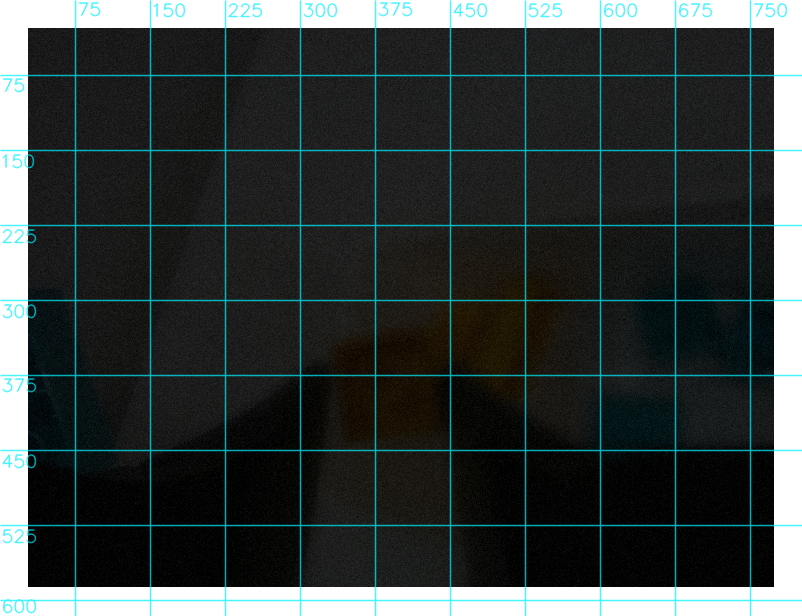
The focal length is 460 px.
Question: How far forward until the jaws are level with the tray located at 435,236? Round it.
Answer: 10 cm.

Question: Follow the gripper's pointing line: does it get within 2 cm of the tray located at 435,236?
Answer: No.

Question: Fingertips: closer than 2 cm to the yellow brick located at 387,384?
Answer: Yes.

